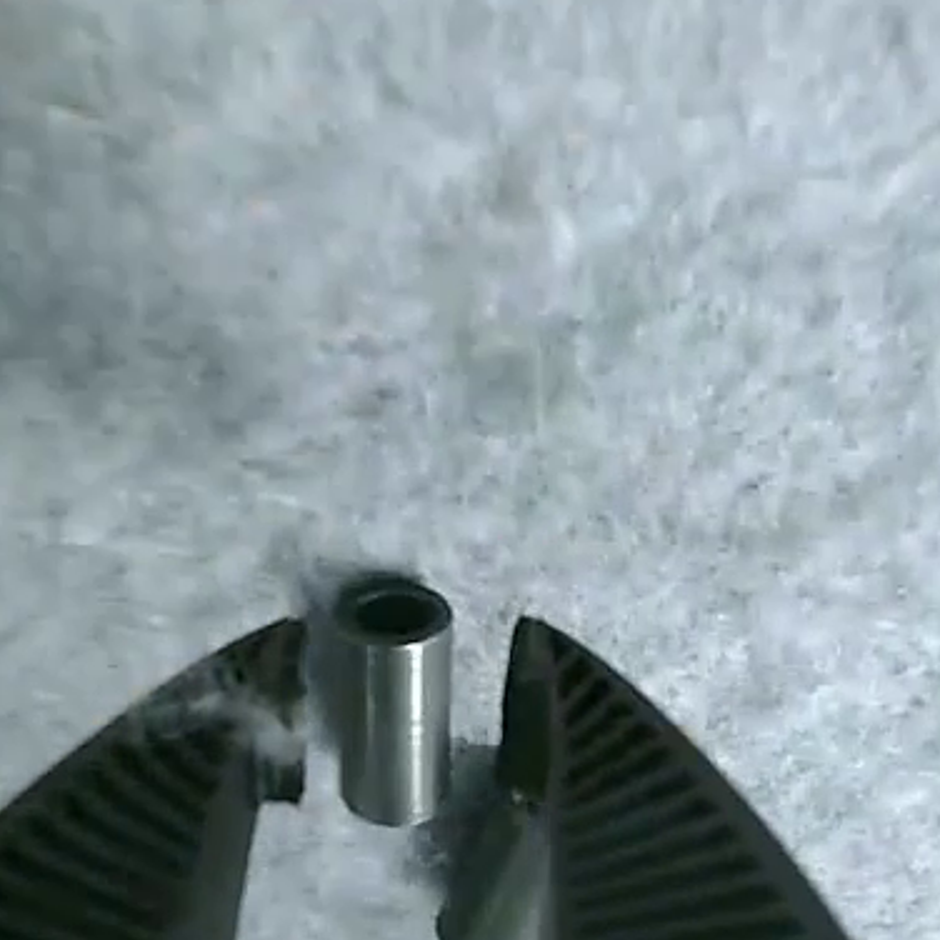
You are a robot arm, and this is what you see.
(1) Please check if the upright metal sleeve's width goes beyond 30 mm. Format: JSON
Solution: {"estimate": false}
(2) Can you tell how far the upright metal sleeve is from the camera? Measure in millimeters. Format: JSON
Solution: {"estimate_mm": 169}
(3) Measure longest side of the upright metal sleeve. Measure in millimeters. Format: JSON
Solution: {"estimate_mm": 39}
